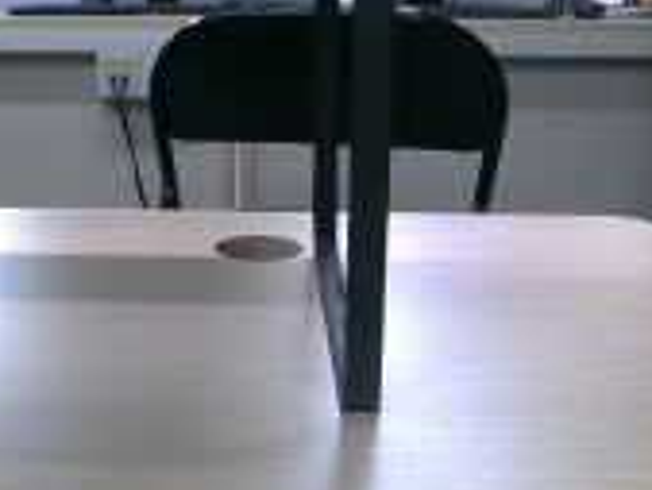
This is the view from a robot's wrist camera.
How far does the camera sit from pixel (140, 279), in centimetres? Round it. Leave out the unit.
42
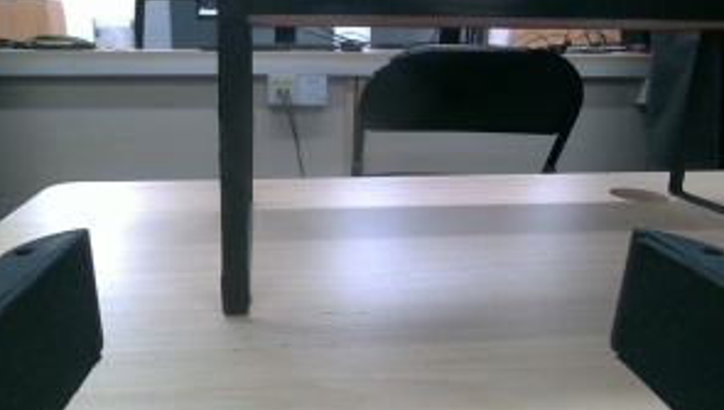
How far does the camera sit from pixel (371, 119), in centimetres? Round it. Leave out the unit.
105
